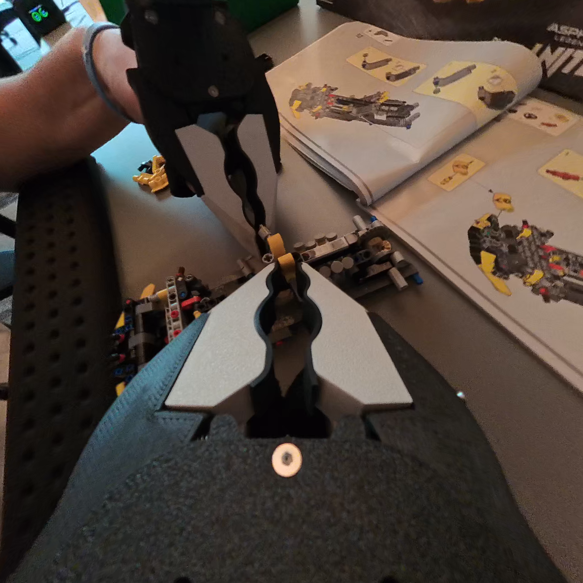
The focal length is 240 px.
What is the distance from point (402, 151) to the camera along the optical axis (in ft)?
0.715

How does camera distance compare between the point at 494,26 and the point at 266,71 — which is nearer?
the point at 494,26

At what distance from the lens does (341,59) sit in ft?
1.017

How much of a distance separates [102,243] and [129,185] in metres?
0.093

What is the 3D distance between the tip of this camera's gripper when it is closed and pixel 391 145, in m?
0.168

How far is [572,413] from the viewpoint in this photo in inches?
5.56

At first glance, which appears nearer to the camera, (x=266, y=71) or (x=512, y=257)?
(x=512, y=257)

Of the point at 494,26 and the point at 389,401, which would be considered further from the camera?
the point at 494,26

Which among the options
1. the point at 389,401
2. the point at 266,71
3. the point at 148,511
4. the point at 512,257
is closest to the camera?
the point at 148,511

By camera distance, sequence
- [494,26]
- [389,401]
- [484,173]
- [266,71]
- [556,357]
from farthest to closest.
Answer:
[266,71]
[494,26]
[484,173]
[556,357]
[389,401]

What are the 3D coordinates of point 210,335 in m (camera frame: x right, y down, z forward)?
(-0.028, 0.015, 0.085)

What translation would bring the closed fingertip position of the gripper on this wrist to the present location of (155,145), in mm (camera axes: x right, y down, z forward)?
(-84, -76, 1)

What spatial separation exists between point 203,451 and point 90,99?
324 mm

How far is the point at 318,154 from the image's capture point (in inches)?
9.61

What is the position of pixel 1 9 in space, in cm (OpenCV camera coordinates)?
(-77.3, -75.0, 65.1)

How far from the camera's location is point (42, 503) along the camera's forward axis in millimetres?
159

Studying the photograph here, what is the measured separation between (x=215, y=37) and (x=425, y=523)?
9.30 inches

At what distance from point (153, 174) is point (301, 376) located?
0.957 ft

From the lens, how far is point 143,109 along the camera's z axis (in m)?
0.145

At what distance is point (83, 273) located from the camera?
230mm

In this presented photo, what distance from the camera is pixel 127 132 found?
1.140ft

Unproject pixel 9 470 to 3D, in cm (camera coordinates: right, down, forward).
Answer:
(-19.8, 12.6, 17.2)

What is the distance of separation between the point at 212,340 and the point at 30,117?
0.340 m

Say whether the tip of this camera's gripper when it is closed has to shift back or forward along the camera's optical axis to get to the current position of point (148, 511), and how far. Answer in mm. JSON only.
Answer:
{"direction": "back", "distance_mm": 109}

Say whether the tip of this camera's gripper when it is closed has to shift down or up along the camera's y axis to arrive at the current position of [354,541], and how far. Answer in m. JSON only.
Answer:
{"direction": "down", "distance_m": 0.056}

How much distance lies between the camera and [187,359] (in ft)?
0.250

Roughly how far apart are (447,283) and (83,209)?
1.192 feet
